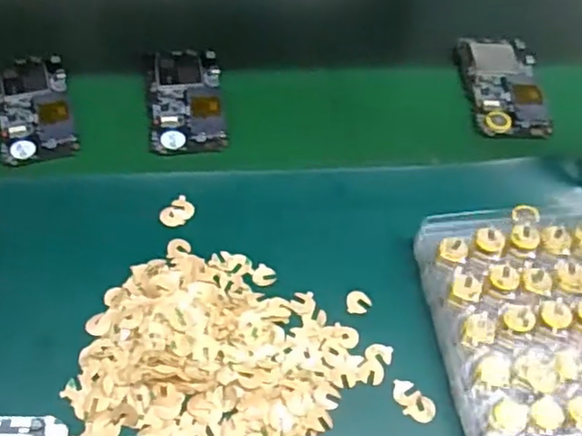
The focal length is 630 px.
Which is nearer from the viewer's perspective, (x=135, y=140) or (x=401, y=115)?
(x=135, y=140)

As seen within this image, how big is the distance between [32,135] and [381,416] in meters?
0.365

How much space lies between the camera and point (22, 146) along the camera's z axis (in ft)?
1.730

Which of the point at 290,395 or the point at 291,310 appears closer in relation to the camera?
the point at 290,395

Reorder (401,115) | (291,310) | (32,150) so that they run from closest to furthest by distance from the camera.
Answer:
1. (291,310)
2. (32,150)
3. (401,115)

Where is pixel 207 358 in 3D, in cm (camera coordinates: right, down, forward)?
(-5.7, 9.5, 41.0)

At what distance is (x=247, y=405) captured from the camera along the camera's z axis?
1.298ft

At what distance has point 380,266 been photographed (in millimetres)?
485

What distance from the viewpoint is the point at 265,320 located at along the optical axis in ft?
1.432

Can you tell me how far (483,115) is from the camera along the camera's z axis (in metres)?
0.599

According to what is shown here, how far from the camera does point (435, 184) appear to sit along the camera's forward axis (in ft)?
1.755

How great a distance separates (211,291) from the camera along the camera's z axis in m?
0.444

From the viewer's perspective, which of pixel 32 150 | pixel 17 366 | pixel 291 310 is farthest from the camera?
pixel 32 150

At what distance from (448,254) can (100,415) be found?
265 millimetres

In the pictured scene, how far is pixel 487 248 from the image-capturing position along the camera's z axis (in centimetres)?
46.7

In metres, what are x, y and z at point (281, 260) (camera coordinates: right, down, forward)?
(-0.009, 0.034, 0.478)

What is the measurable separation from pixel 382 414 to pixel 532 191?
23.1 cm

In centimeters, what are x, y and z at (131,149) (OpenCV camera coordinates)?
(-13.6, -5.5, 53.7)

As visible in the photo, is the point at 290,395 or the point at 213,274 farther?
the point at 213,274

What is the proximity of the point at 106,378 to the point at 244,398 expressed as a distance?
9.2 cm

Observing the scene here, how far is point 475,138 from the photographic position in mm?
584

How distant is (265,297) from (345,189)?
0.410 feet
